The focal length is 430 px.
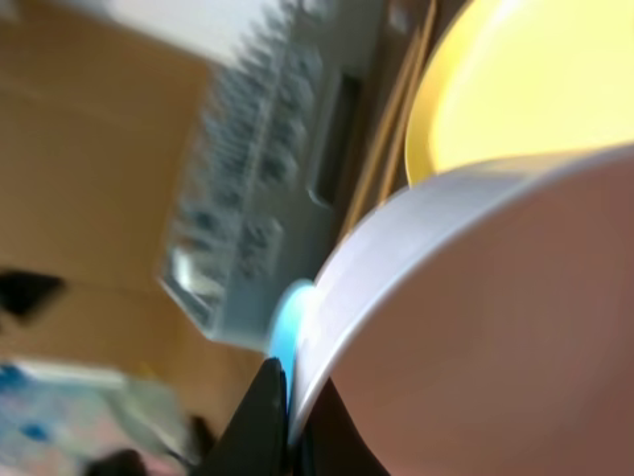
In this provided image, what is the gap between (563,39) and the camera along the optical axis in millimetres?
258

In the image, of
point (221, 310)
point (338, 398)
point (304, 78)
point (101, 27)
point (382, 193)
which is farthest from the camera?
point (101, 27)

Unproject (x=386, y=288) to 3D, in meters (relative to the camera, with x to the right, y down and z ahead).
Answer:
(0.012, 0.009, 0.073)

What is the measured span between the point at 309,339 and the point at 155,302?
1040mm

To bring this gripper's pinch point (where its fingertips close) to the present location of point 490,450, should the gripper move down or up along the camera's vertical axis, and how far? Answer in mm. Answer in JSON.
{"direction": "down", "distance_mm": 31}

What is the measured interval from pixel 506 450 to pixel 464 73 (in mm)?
270

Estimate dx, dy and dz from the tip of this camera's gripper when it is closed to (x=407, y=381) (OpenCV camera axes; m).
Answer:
(0.034, 0.009, 0.038)

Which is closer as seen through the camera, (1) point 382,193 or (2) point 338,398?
(2) point 338,398

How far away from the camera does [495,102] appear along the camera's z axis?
29.3cm

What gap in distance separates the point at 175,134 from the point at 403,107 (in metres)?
0.79

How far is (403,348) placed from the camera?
12.9 cm

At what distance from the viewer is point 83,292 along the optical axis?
96.5cm

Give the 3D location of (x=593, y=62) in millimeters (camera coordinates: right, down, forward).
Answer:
(147, -94, 237)

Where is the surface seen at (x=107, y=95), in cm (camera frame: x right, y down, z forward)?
(-48.8, -33.1, 96.1)

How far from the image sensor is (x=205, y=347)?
801 millimetres

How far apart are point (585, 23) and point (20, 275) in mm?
537

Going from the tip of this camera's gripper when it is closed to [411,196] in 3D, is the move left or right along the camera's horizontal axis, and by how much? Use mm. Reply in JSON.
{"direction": "right", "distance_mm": 28}

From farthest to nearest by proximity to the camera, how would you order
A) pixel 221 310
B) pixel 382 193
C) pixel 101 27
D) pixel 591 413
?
pixel 101 27 > pixel 221 310 > pixel 382 193 > pixel 591 413

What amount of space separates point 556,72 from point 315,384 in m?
0.26

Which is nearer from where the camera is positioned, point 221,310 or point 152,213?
point 221,310

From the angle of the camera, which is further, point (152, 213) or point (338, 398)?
point (152, 213)

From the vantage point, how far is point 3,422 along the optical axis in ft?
3.03

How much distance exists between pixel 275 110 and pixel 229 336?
9.40 inches

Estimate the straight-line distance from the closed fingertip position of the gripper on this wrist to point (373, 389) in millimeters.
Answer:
41

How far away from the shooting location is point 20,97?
0.89 metres

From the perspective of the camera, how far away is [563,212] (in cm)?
11.4

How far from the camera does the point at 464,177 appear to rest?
3.62 inches
